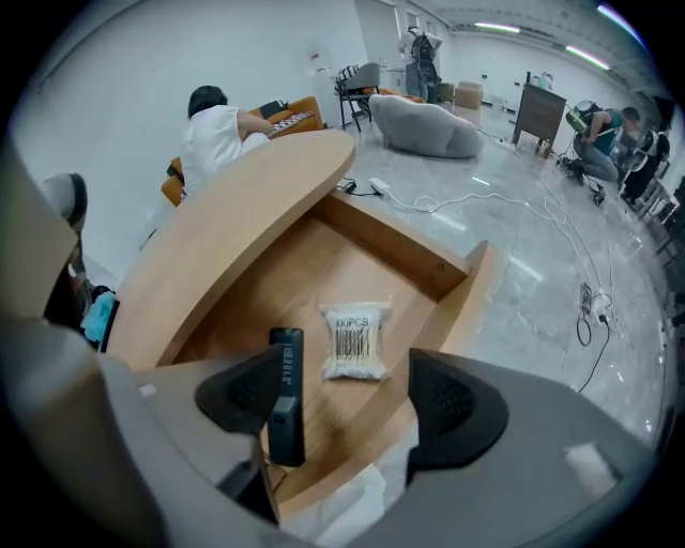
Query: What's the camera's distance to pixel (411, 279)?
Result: About 0.212 metres
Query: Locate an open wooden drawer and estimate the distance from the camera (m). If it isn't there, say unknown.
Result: (429, 269), 0.185 metres
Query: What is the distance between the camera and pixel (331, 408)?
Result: About 0.158 metres
